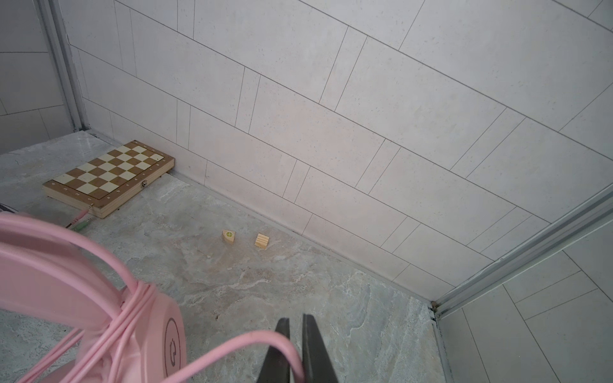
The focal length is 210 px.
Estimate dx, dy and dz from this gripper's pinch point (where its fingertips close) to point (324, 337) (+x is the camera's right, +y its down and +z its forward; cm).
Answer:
(6.3, 20.9, 35.9)

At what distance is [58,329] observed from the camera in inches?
12.67

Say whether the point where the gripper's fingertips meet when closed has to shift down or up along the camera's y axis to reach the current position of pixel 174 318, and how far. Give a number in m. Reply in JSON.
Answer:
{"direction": "down", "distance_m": 0.040}

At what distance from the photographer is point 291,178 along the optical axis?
0.58 metres

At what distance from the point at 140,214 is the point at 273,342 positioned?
0.55 meters

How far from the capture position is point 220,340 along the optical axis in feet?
1.27

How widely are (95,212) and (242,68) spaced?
419 mm

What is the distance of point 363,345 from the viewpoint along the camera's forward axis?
472 millimetres

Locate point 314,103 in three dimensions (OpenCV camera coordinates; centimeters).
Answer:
(4.0, -20.6, 46.4)

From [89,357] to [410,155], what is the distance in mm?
535

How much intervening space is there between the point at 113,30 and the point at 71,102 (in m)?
0.26

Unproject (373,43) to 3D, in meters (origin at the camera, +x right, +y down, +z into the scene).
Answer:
(0.139, -0.271, 0.383)

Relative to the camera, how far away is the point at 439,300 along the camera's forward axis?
2.126ft

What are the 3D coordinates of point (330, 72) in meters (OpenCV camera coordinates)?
(0.069, -0.247, 0.425)

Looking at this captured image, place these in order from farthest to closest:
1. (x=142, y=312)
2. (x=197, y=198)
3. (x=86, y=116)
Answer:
(x=86, y=116) → (x=197, y=198) → (x=142, y=312)

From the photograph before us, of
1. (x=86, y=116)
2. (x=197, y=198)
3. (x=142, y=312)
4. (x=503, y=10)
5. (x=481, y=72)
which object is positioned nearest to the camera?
(x=142, y=312)

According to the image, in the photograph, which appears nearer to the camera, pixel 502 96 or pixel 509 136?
pixel 502 96

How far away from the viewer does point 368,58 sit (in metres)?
0.40

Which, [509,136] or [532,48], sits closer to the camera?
[532,48]

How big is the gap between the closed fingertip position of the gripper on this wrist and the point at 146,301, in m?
0.13

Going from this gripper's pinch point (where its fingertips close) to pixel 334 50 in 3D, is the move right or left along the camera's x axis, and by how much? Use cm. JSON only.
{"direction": "right", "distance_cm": 7.4}

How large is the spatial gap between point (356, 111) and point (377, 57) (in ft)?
0.30

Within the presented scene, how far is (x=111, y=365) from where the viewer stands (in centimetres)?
13.8

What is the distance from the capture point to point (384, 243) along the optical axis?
1.980 feet

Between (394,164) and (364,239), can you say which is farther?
(364,239)

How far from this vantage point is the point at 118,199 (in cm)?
48.1

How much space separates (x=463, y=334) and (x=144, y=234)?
82.1 centimetres
